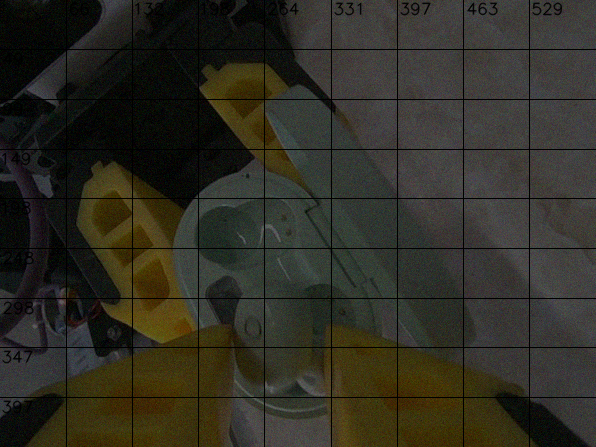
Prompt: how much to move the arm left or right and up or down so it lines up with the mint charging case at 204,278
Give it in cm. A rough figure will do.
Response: 2 centimeters to the left, then 0 centimeters up.

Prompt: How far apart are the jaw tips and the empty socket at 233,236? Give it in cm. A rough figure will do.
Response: ~3 centimeters.

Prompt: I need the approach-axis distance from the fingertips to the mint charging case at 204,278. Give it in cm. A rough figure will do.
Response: ~2 centimeters.

